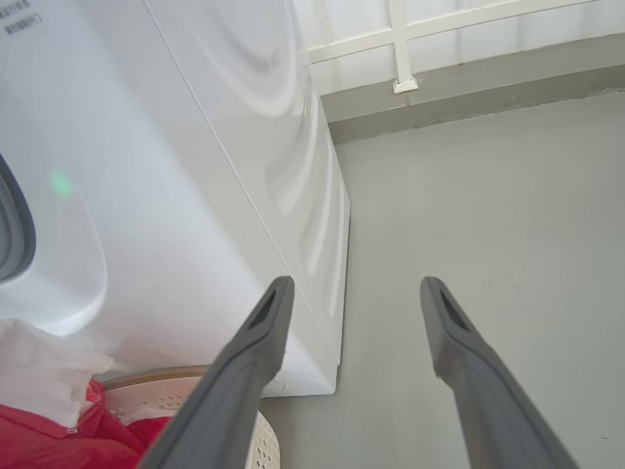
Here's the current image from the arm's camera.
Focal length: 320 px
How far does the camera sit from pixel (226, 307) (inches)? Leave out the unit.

11.9

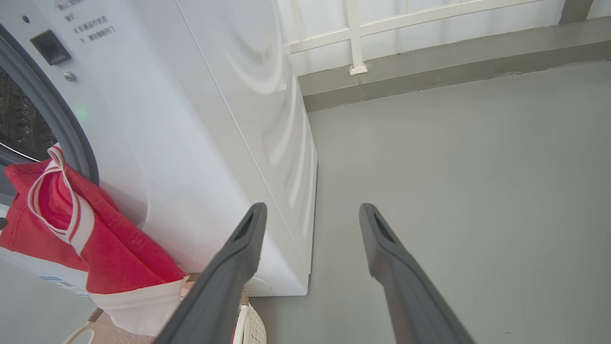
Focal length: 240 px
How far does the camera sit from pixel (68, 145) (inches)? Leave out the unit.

9.5

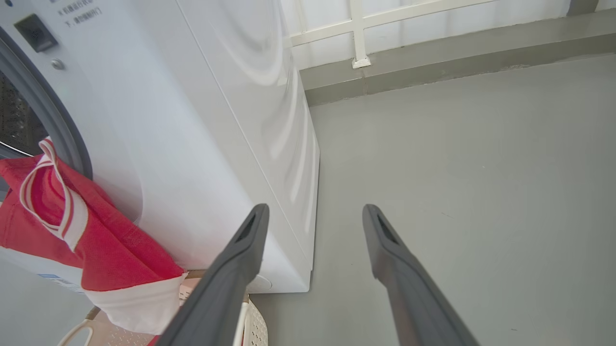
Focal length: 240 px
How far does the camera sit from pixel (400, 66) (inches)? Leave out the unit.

36.8

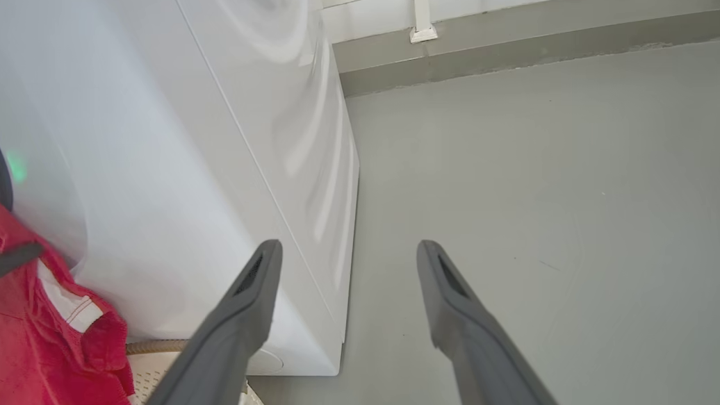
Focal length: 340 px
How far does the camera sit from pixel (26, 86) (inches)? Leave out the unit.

6.5

